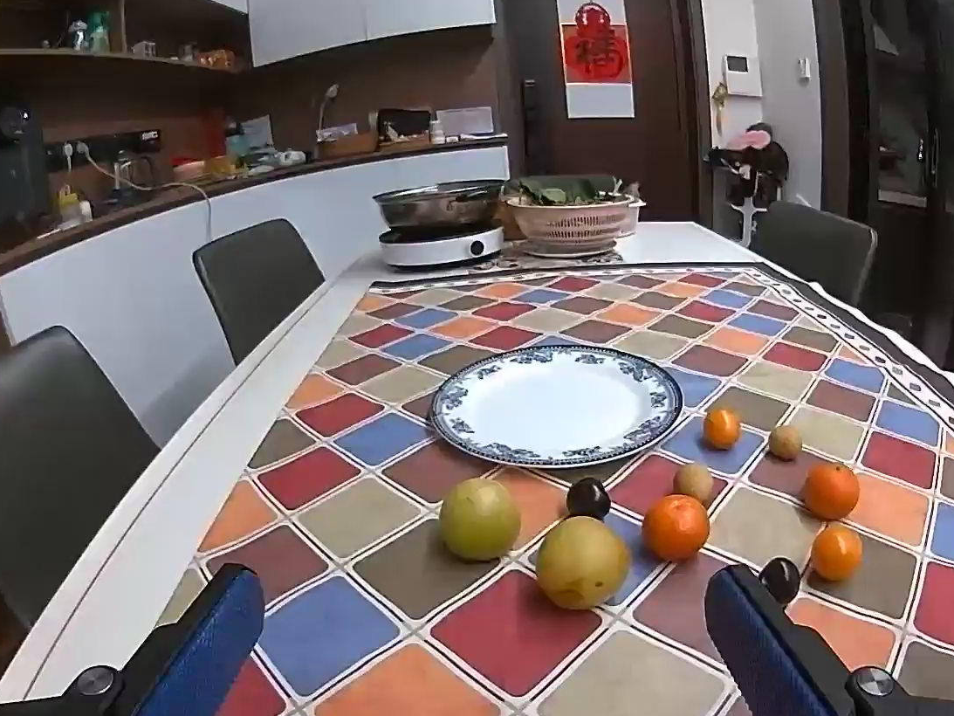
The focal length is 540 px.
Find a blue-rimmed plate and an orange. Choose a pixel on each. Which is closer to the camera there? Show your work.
Blue-rimmed plate: pixel (556, 403), depth: about 47.1 cm
Orange: pixel (676, 522), depth: about 28.1 cm
Comparison: 28.1 < 47.1
Closer: orange
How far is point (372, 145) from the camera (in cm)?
200.6
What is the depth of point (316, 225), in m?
2.05
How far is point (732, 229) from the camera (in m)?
2.17
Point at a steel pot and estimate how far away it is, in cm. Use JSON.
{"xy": [454, 203], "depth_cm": 90.5}
